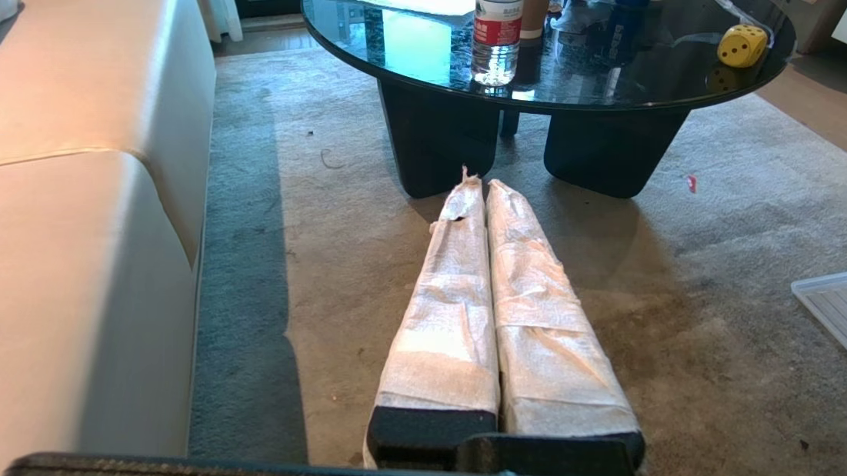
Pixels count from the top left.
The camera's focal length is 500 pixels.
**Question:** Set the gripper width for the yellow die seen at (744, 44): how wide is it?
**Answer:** Somewhere near 6.6 centimetres.

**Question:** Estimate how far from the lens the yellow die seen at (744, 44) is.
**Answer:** That's 75.2 centimetres.

